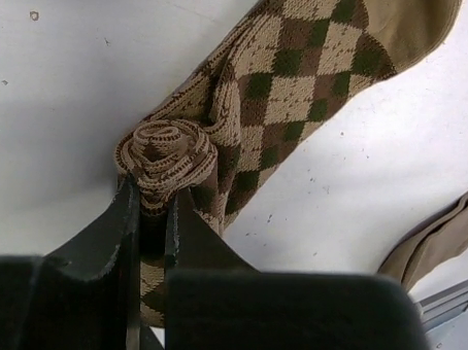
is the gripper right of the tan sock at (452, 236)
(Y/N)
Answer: N.
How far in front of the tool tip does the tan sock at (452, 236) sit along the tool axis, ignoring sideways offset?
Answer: 87 mm.
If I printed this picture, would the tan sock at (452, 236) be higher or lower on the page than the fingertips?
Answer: Lower.
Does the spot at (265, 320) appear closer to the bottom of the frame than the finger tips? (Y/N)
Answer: Y.
